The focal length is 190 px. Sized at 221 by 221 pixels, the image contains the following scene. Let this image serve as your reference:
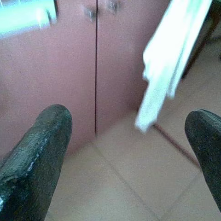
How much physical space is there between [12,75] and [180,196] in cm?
75.6

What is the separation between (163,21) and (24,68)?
1.159 ft

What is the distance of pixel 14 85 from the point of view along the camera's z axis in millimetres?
374

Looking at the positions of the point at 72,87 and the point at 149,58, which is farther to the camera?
the point at 149,58

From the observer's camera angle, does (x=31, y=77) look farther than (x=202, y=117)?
Yes

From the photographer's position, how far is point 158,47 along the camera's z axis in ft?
1.693

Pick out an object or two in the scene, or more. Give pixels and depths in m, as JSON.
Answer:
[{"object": "doors", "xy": [75, 69], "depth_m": 0.461}, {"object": "towel", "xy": [171, 60], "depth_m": 0.533}]

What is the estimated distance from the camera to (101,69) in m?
0.537

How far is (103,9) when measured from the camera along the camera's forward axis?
0.394 metres

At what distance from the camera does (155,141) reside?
87.5 cm

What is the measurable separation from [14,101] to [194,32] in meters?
0.478

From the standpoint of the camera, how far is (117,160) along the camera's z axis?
0.826 meters

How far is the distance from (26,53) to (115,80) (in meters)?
0.327

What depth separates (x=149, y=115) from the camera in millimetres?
731

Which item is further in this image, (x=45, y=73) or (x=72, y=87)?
(x=72, y=87)

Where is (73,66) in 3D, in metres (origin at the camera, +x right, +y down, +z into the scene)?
(-0.088, -0.105, 0.452)

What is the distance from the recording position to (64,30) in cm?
36.4

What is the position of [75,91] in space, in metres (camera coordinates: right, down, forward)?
(-0.097, -0.052, 0.526)
